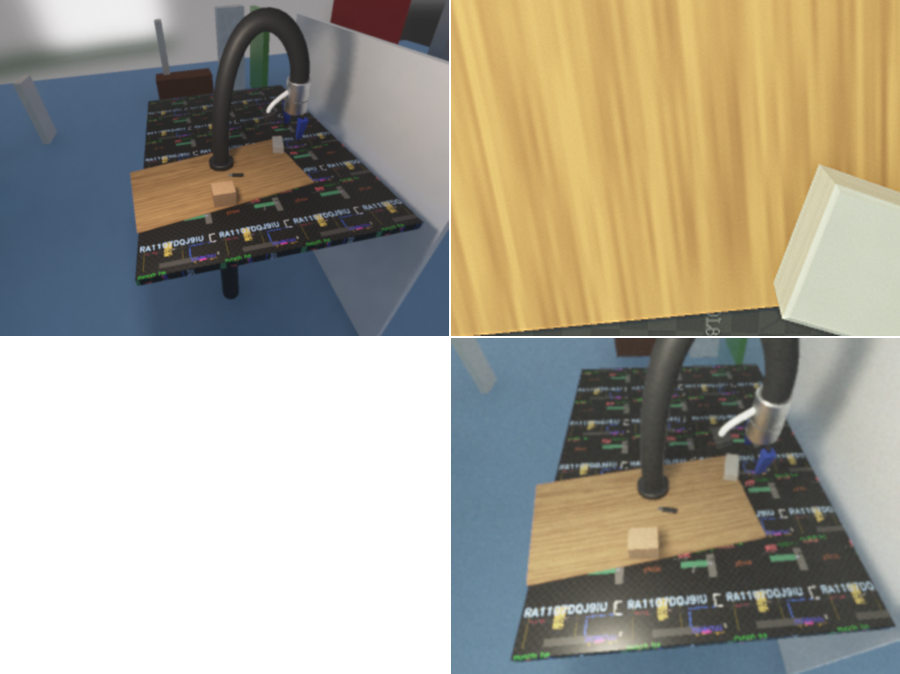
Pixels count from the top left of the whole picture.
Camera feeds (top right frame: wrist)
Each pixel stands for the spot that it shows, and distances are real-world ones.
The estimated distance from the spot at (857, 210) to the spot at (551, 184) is 8.3 centimetres.
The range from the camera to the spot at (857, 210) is 14.2 centimetres.
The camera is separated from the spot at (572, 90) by 16.9 centimetres.
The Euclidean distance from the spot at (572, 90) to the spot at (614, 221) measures 3.7 centimetres.
